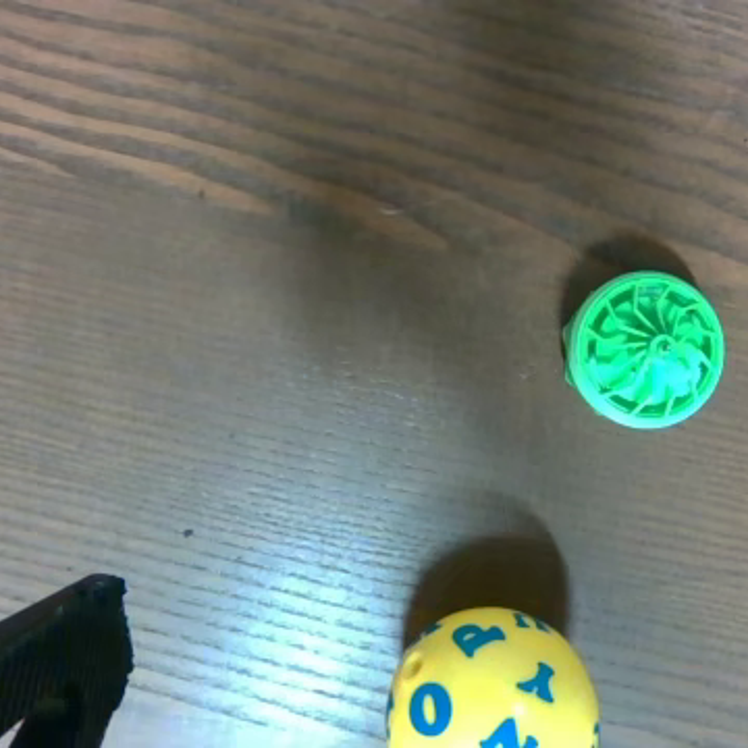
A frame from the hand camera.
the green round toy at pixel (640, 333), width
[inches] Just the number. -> 2.0
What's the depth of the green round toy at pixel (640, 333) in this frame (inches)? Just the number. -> 8.7
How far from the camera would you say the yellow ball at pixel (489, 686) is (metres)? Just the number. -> 0.188
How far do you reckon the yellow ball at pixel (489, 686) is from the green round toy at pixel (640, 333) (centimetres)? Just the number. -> 11.8
